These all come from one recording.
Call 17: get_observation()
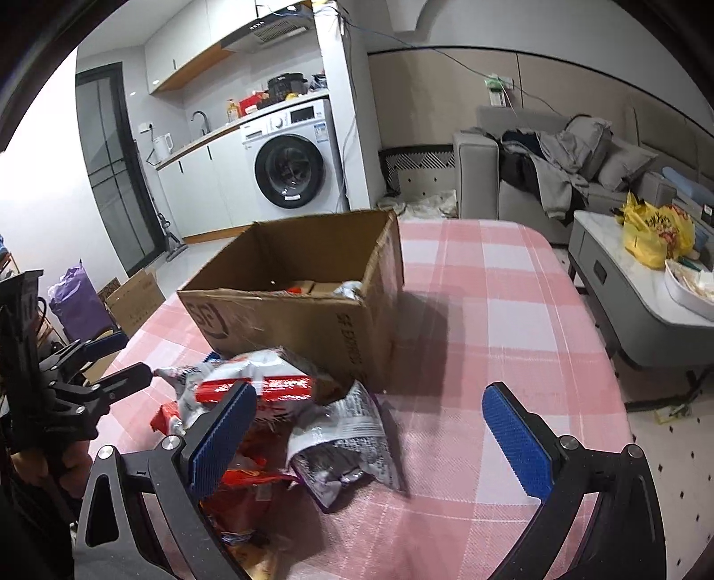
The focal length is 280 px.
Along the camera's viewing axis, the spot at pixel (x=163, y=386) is 30 centimeters out.
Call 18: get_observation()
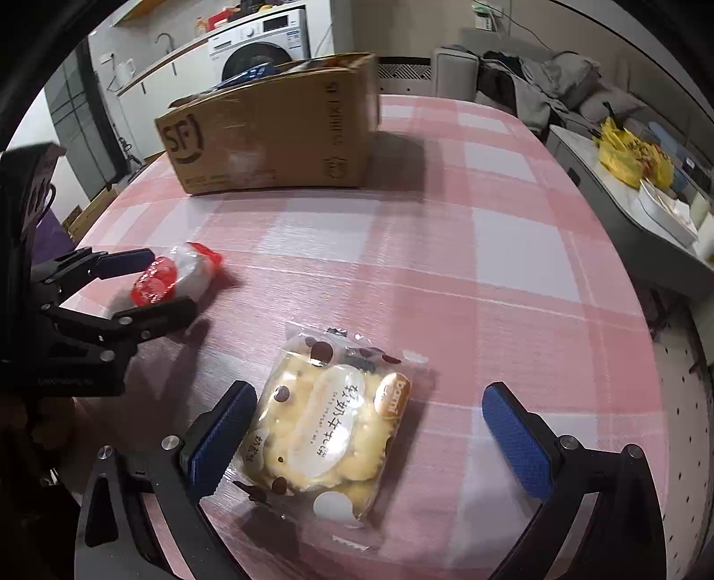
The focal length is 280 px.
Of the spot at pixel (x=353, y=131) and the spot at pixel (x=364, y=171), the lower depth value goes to the spot at pixel (x=353, y=131).
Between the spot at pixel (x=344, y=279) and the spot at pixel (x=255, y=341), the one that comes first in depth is the spot at pixel (x=255, y=341).
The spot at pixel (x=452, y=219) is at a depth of 23 centimeters.
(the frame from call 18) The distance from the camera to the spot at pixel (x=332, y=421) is 11 centimeters.
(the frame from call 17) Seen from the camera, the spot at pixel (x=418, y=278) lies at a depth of 42 centimeters.
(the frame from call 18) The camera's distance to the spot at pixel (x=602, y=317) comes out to 17 centimeters.
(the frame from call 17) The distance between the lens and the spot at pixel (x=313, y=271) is 42 centimeters.
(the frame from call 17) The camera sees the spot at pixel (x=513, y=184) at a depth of 125 centimeters.
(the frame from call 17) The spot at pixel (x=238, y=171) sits 199 centimeters from the camera.
